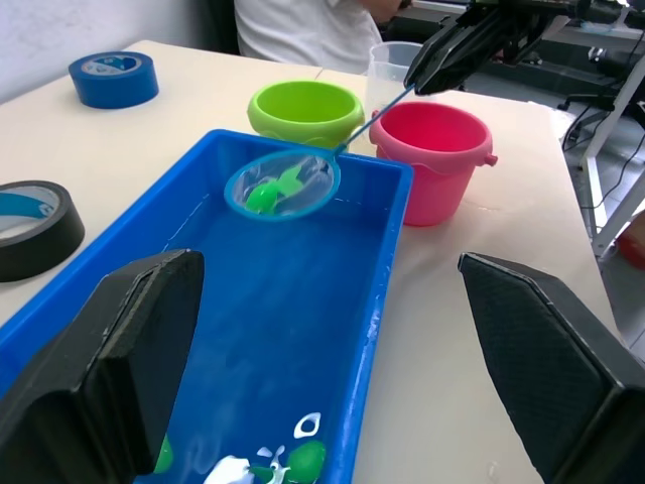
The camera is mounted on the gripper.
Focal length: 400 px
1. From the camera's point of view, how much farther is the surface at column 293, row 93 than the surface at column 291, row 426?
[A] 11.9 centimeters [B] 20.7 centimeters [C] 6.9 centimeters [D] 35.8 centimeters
[B]
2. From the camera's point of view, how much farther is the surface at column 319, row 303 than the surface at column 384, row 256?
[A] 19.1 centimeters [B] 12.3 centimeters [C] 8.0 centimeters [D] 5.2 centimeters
[D]
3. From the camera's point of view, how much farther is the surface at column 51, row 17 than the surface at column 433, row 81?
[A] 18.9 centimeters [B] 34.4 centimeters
[B]
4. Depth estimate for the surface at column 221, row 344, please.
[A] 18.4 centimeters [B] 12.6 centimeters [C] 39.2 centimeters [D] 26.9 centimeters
[D]
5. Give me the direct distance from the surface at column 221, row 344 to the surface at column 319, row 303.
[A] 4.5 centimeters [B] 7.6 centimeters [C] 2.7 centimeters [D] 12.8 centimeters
[B]
